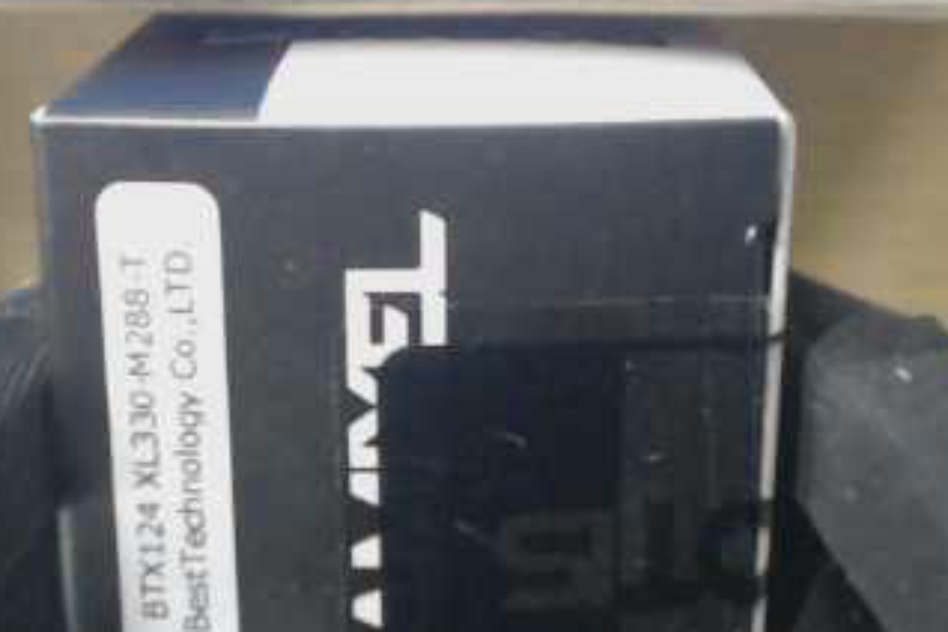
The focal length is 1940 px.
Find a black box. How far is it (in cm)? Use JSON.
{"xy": [418, 293], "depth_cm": 11.8}
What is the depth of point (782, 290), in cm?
11.7
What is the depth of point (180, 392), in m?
0.120
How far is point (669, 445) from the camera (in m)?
0.120
